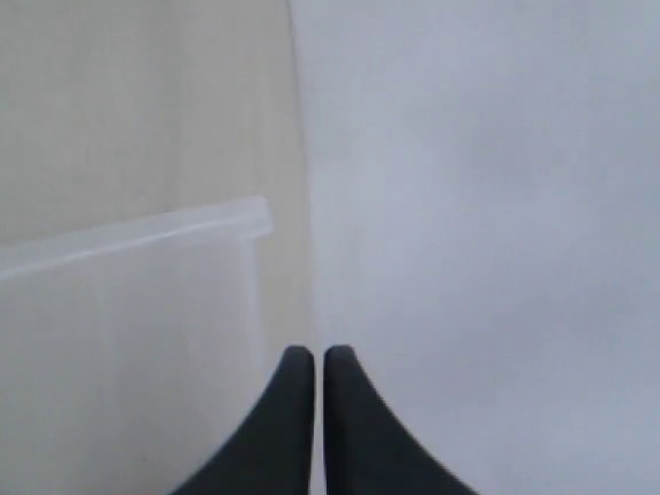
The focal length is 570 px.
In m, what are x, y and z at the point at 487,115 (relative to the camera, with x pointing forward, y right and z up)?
(0.356, 0.099, 0.083)

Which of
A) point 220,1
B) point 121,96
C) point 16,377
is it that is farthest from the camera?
point 220,1

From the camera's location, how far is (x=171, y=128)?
1.082 feet

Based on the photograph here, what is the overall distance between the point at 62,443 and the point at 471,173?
0.27 meters

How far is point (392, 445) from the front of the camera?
0.08 m

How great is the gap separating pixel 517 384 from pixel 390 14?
0.855 feet

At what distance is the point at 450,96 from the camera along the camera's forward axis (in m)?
0.37

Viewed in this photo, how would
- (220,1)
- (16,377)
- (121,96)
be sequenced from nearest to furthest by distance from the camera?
(16,377) → (121,96) → (220,1)

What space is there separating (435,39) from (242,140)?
14.5 centimetres

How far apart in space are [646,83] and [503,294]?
5.50 inches

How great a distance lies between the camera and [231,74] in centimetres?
38.2

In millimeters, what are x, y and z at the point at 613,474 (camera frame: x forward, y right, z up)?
(313, 153, -122)

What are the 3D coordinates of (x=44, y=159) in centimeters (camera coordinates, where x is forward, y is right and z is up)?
(25.9, -13.0, 4.0)

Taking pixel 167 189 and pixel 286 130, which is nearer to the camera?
pixel 167 189

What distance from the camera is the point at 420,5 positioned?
0.38m

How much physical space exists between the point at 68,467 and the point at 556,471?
10.12 inches

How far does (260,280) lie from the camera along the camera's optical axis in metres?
0.39

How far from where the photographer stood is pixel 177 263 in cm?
32.3

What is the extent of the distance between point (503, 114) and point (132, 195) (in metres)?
0.22

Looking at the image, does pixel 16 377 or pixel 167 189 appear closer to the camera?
pixel 16 377

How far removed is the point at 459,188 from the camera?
1.202 feet

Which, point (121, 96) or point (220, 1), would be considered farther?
point (220, 1)

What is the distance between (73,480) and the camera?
0.26 meters
